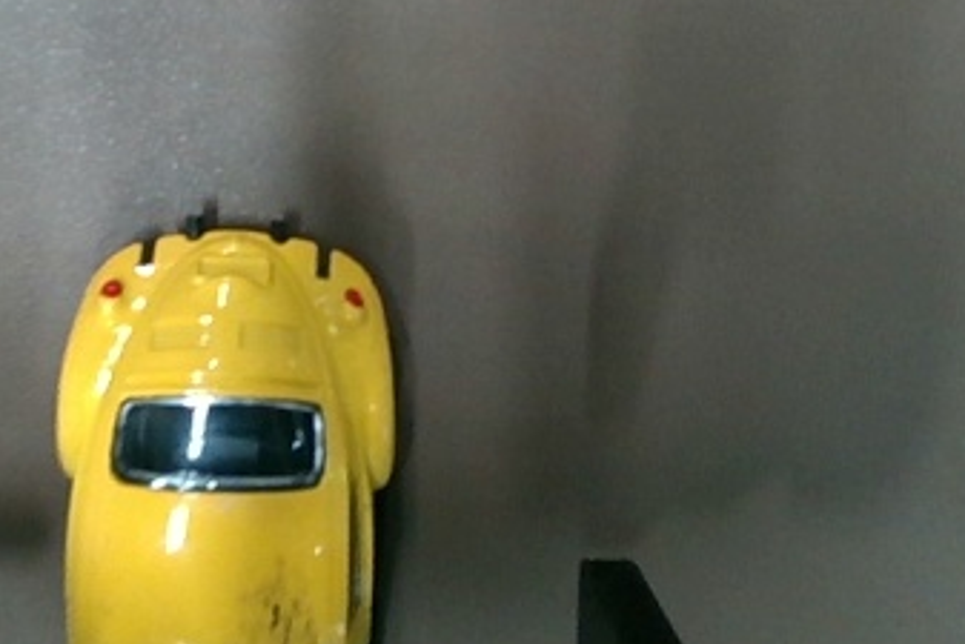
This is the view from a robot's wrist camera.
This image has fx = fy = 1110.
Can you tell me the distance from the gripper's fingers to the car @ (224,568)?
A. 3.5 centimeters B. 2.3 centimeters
A. 3.5 centimeters
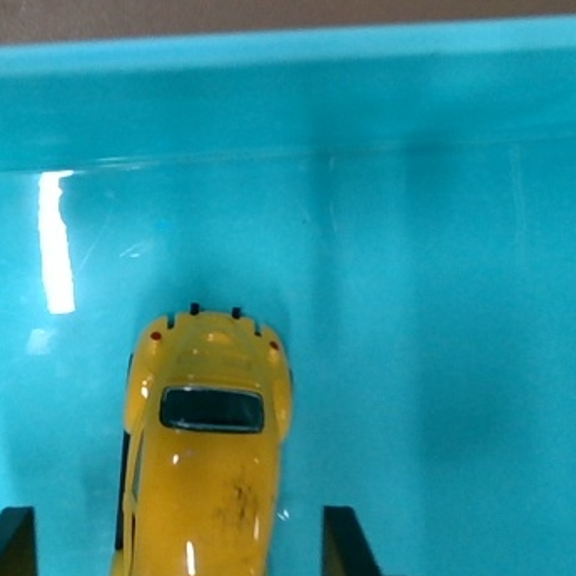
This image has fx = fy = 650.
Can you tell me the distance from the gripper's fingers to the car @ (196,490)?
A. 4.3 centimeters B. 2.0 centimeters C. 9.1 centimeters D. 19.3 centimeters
B. 2.0 centimeters
